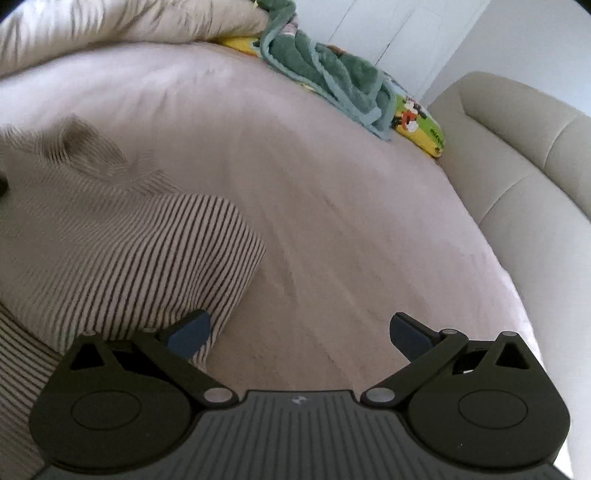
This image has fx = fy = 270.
The beige upholstered headboard at (517, 166) lies at roughly 59 centimetres from the camera.
A straight line from the beige upholstered headboard at (517, 166) to the green towel at (325, 74) would be 62 centimetres long.
Of the pair point (362, 428) and the green towel at (325, 74), the one farther out is the green towel at (325, 74).
When point (194, 339) and point (300, 275) are compared by camera distance, the farther is point (300, 275).
Point (194, 339) and point (262, 206) sit about 15 centimetres from each other.
